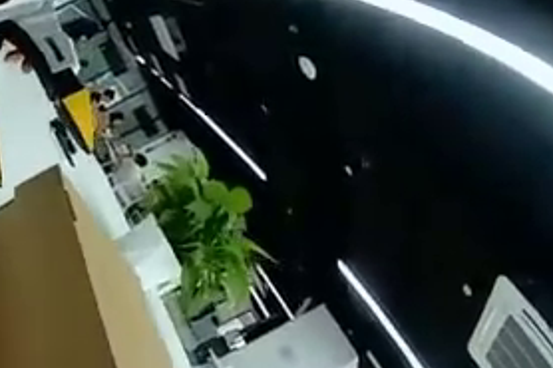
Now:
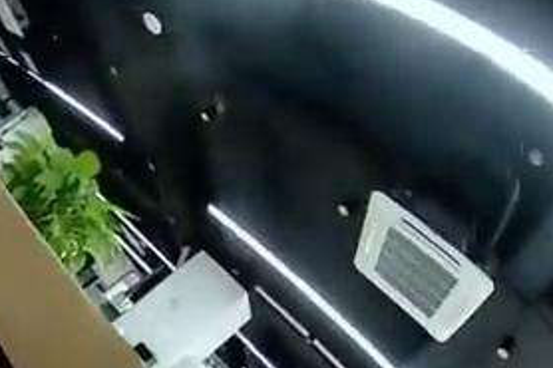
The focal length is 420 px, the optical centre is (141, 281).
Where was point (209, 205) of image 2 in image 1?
[339, 261]
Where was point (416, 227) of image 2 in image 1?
[533, 320]
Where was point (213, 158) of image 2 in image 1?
[352, 213]
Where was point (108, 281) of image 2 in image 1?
[224, 316]
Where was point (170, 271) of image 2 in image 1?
[287, 319]
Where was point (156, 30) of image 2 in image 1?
[310, 75]
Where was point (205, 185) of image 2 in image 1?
[340, 240]
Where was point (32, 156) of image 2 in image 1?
[185, 181]
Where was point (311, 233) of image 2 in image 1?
[431, 307]
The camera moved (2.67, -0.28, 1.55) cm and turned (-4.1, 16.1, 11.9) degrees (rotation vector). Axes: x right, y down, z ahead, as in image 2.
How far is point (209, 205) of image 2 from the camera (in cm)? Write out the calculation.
Same point in image 1: (339, 261)
Lens distortion: too large to triangulate
Depth ≈ 470.0 cm
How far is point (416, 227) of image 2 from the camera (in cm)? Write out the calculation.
Same point in image 1: (533, 320)
Lens distortion: too large to triangulate
Depth ≈ 201.0 cm
